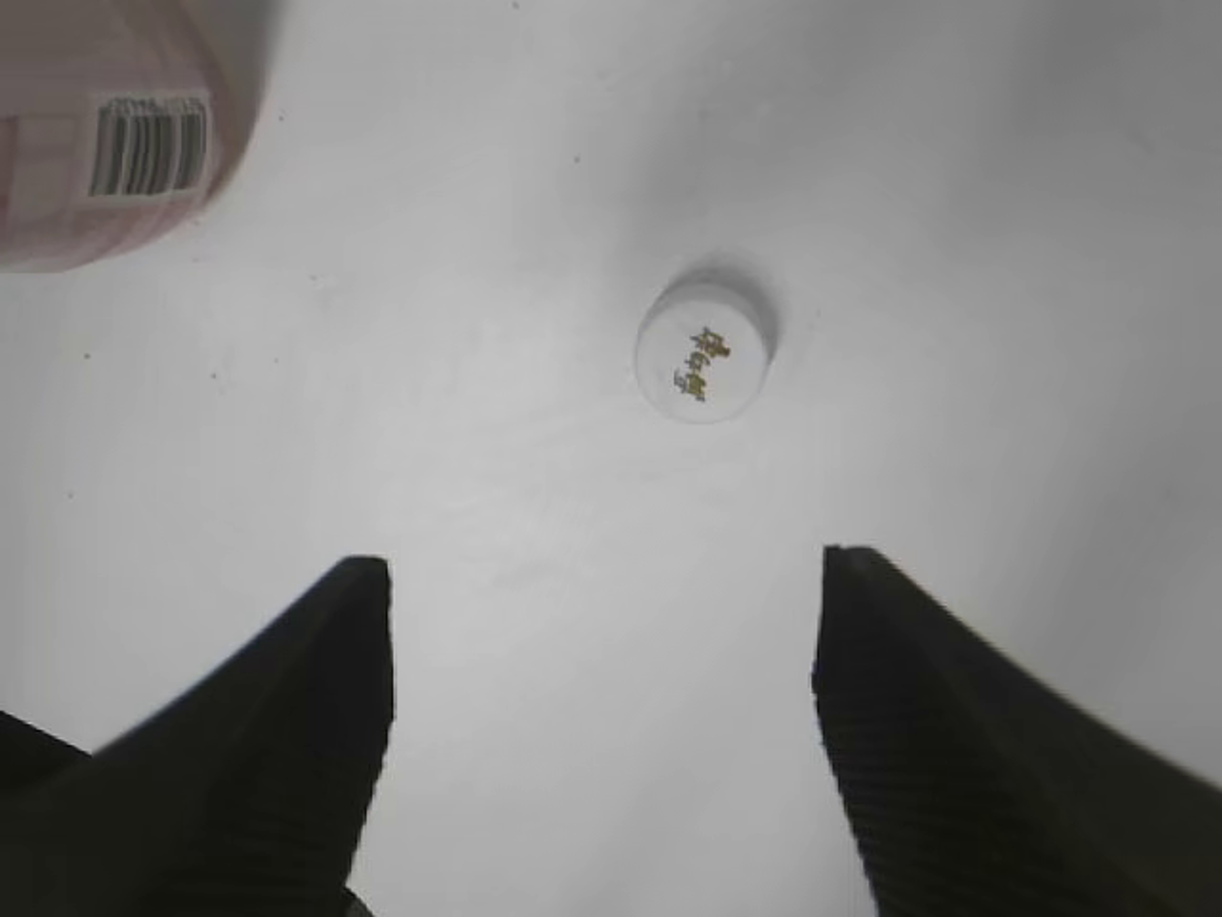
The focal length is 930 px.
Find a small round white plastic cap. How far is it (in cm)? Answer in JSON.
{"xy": [701, 348], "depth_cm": 17.9}
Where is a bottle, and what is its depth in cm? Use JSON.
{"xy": [117, 123], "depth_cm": 15.6}
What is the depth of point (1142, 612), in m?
0.19
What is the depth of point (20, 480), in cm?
23.3
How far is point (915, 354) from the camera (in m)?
0.18
